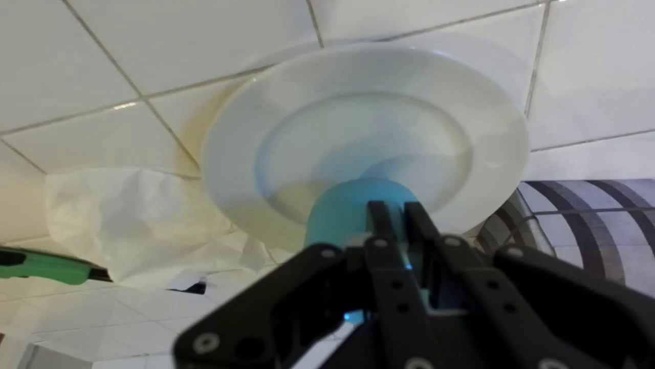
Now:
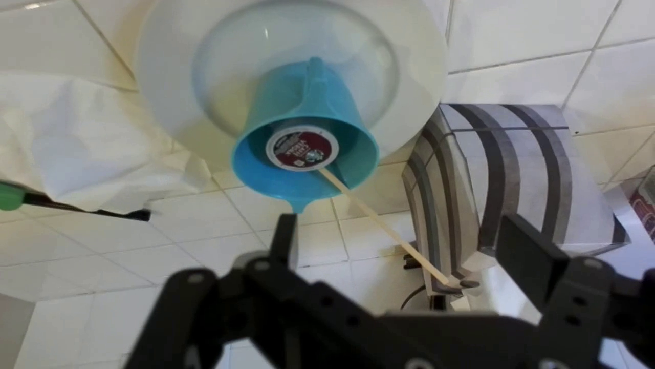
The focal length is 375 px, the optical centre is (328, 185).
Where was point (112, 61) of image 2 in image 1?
[178, 152]
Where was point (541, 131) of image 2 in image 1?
[640, 212]
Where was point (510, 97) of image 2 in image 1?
[598, 172]
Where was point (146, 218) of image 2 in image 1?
[202, 291]
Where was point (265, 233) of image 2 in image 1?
hidden
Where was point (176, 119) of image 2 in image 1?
[237, 205]
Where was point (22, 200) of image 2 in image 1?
[87, 275]
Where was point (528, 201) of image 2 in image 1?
hidden
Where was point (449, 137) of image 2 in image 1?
[530, 221]
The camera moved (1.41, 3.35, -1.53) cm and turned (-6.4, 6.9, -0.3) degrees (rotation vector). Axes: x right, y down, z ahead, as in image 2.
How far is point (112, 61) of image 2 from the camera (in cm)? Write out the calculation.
Match in image 1: (178, 152)
Lens distortion: small
Without the rotation = (178, 152) rotated by (6.4, -6.9, 0.3) degrees = (120, 105)
Parallax in y = 105 - 61 = 44 px
Pixels from centre = 105 - 185 = -80 px
Depth = (focal length * move down - pixels from centre * move ahead) / parallax = (375 * 3.35 - (-80) * (-1.53)) / 44 = (1256.25 - 122.4) / 44 = 1133.85 / 44 = 25.8 cm
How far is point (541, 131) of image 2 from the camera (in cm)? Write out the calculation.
Match in image 1: (640, 212)
Lens distortion: small
Without the rotation = (640, 212) rotated by (6.4, -6.9, 0.3) degrees = (570, 171)
Parallax in y = 171 - 131 = 40 px
Pixels from centre = 171 - 185 = -14 px
Depth = (focal length * move down - pixels from centre * move ahead) / parallax = (375 * 3.35 - (-14) * (-1.53)) / 40 = (1256.25 - 21.42) / 40 = 1234.83 / 40 = 30.9 cm
